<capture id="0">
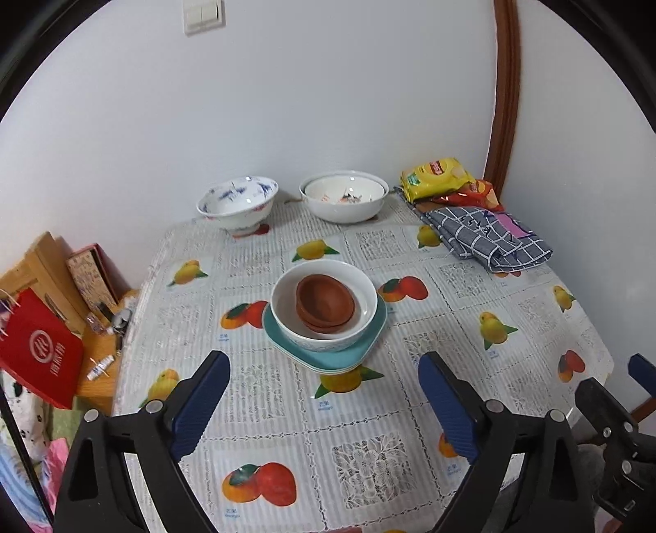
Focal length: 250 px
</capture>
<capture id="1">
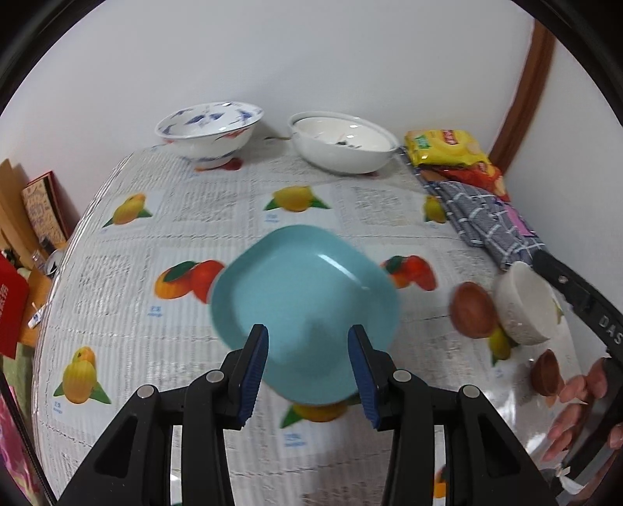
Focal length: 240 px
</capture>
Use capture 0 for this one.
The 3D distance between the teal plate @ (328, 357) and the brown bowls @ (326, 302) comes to 66 millimeters.
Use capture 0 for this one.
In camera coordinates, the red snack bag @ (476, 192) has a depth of 527 millimeters.
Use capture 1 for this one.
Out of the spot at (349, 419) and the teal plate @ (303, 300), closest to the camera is the spot at (349, 419).
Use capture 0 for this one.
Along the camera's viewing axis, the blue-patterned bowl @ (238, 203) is 557 millimeters out.
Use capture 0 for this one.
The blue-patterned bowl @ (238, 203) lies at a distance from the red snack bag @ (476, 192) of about 593 millimeters.
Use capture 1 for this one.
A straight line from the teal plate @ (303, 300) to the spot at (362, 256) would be 68 millimeters long.
